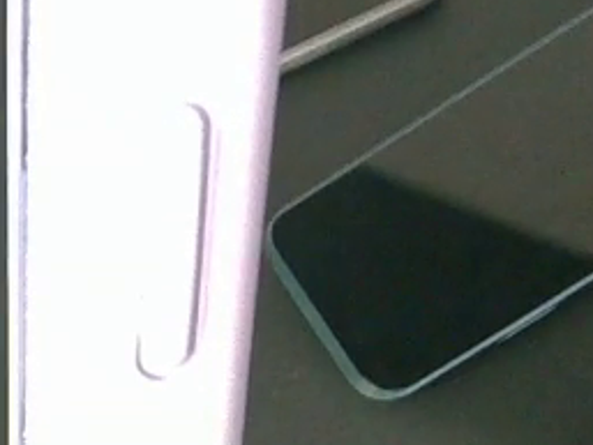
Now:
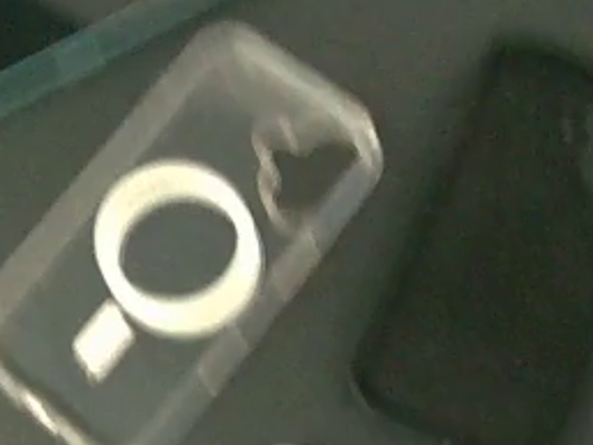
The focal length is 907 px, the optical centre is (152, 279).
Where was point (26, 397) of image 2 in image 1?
out of view
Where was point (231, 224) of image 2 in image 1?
out of view
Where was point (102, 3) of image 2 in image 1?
[569, 262]
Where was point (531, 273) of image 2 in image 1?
out of view
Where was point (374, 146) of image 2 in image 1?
out of view
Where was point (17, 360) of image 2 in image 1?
out of view
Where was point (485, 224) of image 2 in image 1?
out of view
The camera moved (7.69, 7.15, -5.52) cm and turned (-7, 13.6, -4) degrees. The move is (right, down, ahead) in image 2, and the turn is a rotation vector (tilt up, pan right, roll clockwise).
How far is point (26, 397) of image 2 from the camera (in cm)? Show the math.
In image 1: out of view, so can't triangulate
Depth by eye: about 31.1 cm
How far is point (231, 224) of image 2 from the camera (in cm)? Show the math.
In image 1: out of view, so can't triangulate
Depth by eye: about 32.2 cm
